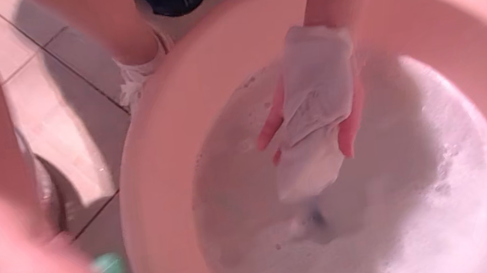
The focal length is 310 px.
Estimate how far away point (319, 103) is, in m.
0.28
